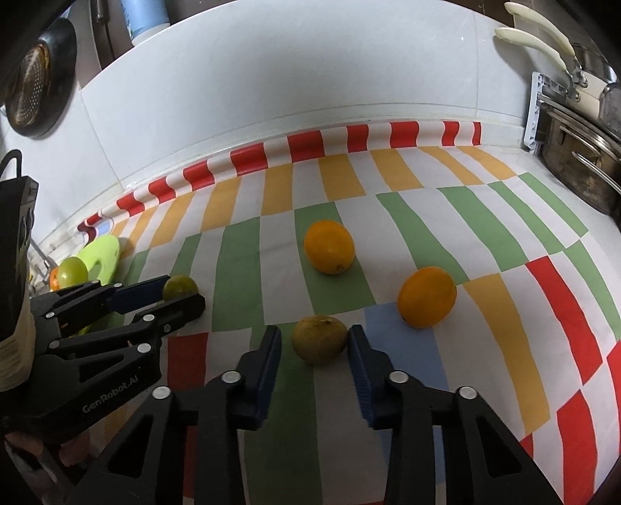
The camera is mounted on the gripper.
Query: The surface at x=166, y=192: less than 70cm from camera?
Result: yes
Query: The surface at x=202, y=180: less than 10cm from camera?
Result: no
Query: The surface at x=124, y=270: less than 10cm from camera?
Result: no
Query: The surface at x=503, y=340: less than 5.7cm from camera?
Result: no
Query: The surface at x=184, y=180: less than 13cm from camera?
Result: no
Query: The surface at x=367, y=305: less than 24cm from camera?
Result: yes
